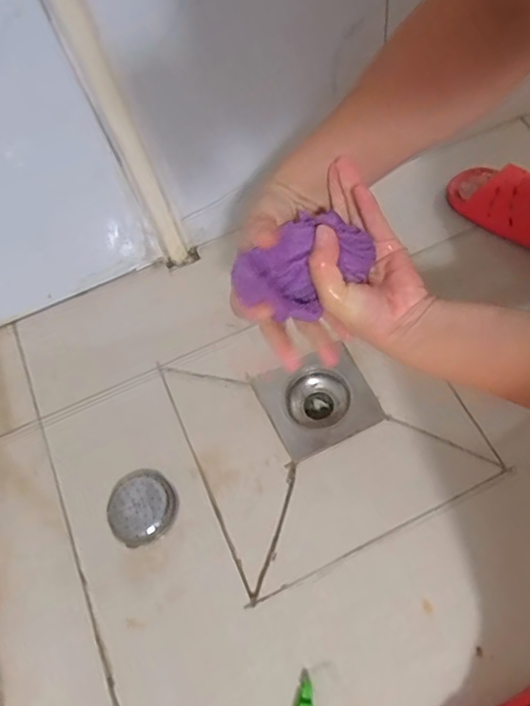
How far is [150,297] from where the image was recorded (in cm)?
75.4

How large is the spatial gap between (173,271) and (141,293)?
0.053 m

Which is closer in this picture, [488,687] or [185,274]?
[488,687]

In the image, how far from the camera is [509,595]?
504 mm

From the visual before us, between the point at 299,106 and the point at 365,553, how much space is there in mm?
525

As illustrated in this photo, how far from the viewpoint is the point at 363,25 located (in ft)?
1.972

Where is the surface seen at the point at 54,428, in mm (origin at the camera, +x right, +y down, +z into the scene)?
(-248, 91, 679)

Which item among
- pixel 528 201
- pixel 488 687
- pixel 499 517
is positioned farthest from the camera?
pixel 528 201

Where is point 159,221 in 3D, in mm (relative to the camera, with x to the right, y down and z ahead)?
(-135, -174, 733)

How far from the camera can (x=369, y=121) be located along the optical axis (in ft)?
1.333

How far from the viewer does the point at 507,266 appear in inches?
27.10

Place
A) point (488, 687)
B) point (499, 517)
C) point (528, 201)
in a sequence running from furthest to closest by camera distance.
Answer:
point (528, 201), point (499, 517), point (488, 687)

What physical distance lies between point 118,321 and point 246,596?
0.390 m

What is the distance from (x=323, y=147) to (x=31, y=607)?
0.526 m

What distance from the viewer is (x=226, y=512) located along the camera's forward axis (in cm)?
59.9

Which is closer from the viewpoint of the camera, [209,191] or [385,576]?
[385,576]

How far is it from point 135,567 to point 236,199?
0.473 m

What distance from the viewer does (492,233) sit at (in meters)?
0.726

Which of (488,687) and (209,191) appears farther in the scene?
(209,191)

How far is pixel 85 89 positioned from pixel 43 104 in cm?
4.7

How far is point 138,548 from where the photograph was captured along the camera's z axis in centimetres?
58.9

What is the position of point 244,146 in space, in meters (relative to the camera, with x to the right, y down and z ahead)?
(-0.022, -0.261, 0.686)

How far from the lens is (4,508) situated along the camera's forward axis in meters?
0.636
